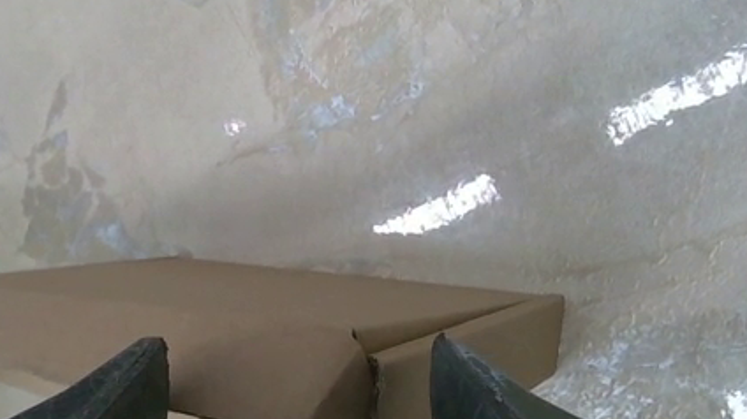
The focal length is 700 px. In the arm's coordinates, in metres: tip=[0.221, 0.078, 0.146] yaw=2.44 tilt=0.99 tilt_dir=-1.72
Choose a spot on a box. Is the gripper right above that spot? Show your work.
Box: at (296, 365)
Going straight down, the gripper lands at: (304, 351)
Error right in the image ≈ 0.001 m
Error up in the image ≈ -0.002 m
Image right, in the arm's axes = (cos(yaw), sin(yaw)) = (cos(2.44), sin(2.44)) = (-0.764, 0.645)
Image up, in the arm's axes = (-sin(yaw), cos(yaw)) = (-0.645, -0.764)
Move = error right × image right + error up × image up = 0.001 × (-0.764, 0.645) + (-0.002) × (-0.645, -0.764) = (0.001, 0.002) m
New position = tip + move = (0.221, 0.078) + (0.001, 0.002) = (0.222, 0.080) m
Length of the move = √(0.001² + 0.002²) = 0.002 m
Lined up (within 0.02 m)? 0.002 < 0.02, so yes
